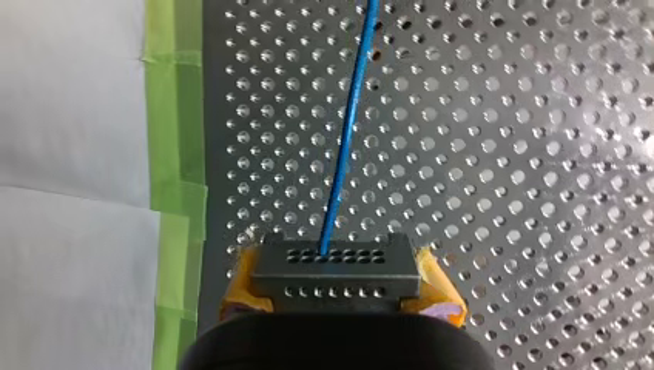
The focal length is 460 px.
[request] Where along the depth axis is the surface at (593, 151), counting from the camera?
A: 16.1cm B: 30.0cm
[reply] B: 30.0cm
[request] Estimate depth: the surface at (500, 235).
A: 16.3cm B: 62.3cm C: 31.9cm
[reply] C: 31.9cm
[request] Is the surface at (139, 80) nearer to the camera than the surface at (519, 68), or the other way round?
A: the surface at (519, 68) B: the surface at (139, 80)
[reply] A: the surface at (519, 68)
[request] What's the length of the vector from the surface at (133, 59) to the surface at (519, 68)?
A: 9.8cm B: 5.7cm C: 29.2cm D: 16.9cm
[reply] C: 29.2cm
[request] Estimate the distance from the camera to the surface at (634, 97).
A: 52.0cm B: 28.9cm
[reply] B: 28.9cm
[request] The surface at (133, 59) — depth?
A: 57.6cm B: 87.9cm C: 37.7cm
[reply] C: 37.7cm
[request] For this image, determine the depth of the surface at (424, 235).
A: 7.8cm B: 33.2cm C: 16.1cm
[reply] B: 33.2cm
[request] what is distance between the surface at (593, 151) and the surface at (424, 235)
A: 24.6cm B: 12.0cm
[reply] B: 12.0cm
